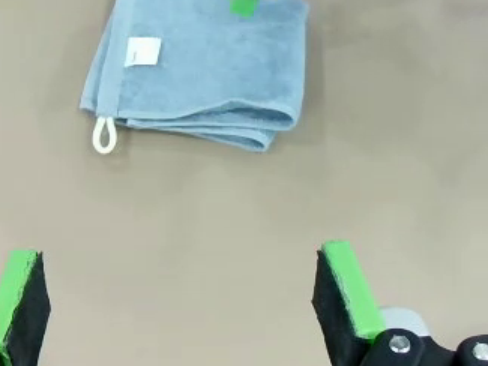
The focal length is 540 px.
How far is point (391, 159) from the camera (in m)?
0.48
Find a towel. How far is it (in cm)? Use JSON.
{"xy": [183, 65], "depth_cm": 50.7}
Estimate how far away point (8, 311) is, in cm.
10.6
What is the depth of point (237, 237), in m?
0.44
